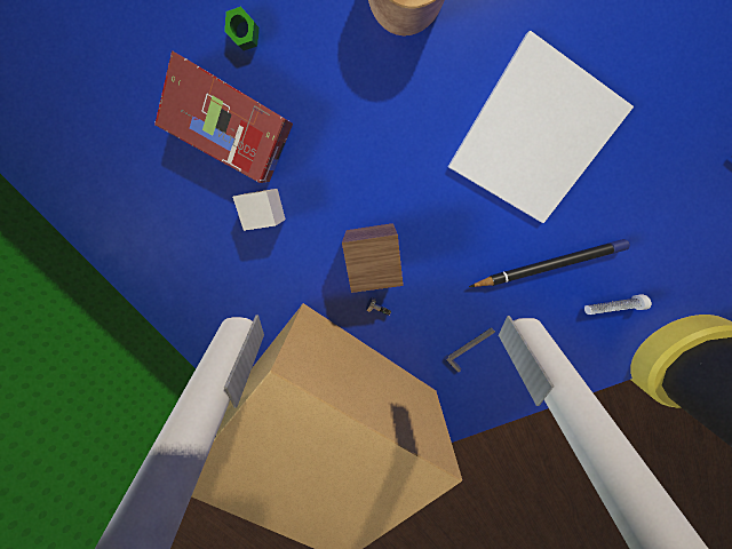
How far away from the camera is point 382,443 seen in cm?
17.7

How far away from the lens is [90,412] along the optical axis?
40.8 centimetres

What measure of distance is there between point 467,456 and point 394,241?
1.860 m

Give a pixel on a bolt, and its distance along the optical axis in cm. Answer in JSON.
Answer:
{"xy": [376, 307], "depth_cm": 22.5}

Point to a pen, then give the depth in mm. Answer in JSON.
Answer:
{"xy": [555, 263], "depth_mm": 208}

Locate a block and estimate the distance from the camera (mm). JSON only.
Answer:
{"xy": [260, 209], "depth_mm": 181}

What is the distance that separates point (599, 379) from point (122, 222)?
44.2 centimetres

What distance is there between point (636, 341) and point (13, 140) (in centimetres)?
51.9

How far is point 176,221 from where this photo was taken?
20.8cm

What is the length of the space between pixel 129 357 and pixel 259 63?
0.561 meters

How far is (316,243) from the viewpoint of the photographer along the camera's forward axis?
213 millimetres

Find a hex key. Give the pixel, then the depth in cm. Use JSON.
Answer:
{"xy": [466, 348], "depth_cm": 24.3}

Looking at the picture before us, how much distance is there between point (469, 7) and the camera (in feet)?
0.519

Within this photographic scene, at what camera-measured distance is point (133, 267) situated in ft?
0.731

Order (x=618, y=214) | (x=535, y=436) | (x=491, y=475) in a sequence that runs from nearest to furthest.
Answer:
(x=618, y=214), (x=535, y=436), (x=491, y=475)

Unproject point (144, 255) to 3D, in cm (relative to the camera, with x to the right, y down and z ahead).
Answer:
(-18.0, -1.5, 21.9)

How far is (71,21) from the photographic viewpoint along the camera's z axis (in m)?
0.163

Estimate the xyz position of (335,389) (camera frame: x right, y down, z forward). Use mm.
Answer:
(-20, 76, 179)

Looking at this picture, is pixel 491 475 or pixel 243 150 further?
pixel 491 475

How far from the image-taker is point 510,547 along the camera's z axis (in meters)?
1.922

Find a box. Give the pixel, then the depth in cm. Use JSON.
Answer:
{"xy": [221, 120], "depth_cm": 16.4}

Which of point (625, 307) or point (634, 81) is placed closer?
point (634, 81)

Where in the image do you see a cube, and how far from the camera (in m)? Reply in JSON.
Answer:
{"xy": [373, 257], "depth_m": 0.179}
